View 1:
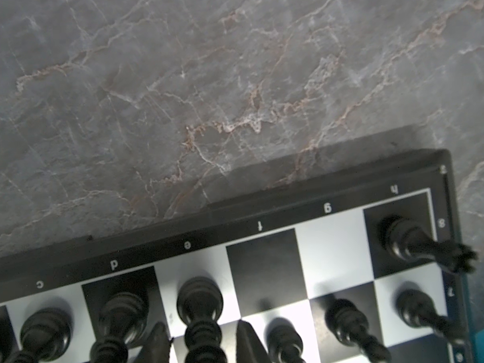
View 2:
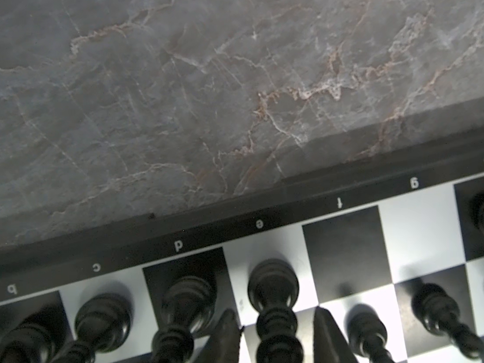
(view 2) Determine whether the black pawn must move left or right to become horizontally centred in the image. left
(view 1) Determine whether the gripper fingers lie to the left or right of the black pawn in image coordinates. left
